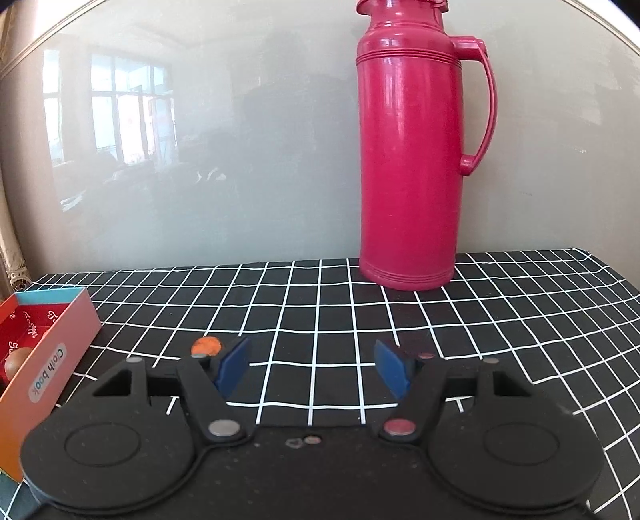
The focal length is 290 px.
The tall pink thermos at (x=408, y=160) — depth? About 29.5 cm.
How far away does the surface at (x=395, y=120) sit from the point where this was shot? About 28.0 cm.
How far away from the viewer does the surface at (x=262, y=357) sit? About 26.4 cm.
